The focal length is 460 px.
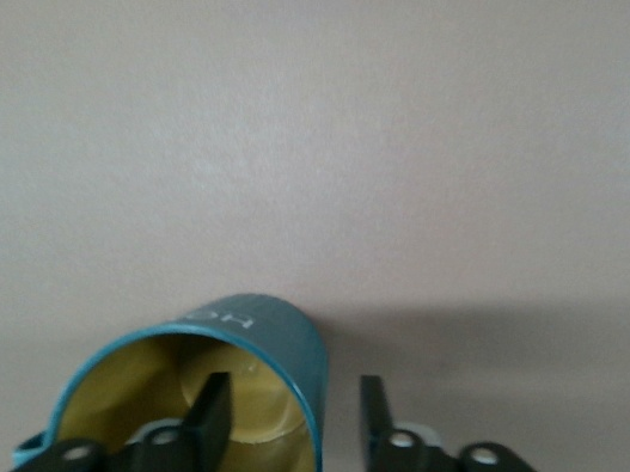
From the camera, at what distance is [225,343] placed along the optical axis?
224 mm

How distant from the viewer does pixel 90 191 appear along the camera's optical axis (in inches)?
9.39

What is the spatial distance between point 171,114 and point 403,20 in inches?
4.95

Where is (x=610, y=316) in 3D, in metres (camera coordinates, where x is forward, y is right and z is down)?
(0.219, 0.143, 0.039)

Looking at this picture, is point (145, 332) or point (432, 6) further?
point (432, 6)

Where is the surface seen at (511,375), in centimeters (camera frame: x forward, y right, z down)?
(22.2, 9.5, 6.8)

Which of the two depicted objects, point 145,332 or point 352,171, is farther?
point 352,171

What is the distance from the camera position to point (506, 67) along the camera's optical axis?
22.3 centimetres

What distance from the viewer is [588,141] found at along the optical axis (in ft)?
0.722

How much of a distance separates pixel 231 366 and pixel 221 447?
0.251 feet

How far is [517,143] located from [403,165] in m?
0.056

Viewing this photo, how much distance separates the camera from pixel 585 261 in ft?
0.721

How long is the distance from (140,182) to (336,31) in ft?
0.409

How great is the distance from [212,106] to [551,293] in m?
0.192

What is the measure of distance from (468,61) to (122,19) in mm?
177

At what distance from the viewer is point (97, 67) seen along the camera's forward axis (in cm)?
23.9

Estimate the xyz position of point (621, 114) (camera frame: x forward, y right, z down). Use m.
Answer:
(0.219, 0.150, -0.060)

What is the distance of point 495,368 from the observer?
222 millimetres

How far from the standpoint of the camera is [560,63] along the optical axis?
0.726 feet

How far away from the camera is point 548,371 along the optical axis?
8.68 inches
